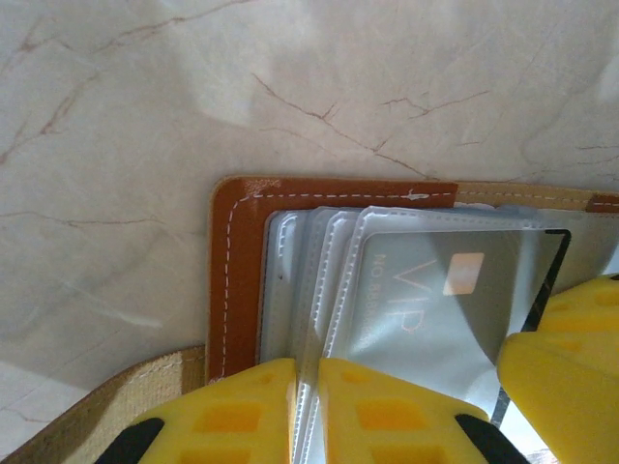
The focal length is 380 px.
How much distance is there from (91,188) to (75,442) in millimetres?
53

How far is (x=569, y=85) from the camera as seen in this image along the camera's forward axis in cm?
9.3

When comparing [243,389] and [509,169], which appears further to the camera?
[509,169]

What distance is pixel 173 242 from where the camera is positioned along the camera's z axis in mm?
77

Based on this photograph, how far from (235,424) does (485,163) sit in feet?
0.270

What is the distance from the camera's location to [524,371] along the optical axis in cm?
9.3

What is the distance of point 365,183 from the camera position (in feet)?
0.269

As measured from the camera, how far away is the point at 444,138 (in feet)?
0.288

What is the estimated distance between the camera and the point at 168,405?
0.221ft

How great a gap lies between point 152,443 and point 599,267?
0.431 feet

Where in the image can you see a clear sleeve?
(311, 290)

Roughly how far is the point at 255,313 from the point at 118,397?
3.5cm

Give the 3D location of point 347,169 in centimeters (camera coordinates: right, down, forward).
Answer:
(1.0, -1.4, 8.3)

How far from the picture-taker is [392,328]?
9.1cm

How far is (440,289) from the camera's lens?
8.9cm

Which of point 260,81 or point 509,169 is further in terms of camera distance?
point 509,169

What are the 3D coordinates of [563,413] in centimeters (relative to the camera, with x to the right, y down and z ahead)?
(5.8, 4.0, 8.3)

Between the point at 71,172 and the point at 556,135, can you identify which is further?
the point at 556,135
